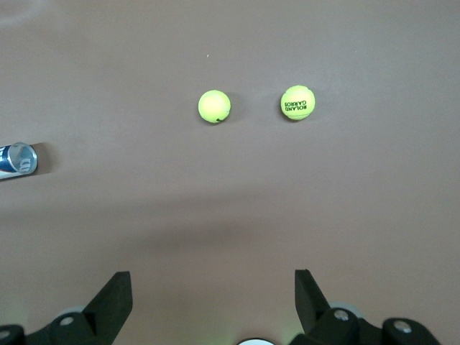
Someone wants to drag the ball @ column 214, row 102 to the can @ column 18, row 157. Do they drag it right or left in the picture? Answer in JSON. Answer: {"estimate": "left"}
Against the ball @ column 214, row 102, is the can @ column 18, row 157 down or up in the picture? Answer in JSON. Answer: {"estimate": "down"}
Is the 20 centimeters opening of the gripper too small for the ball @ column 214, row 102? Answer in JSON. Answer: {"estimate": false}
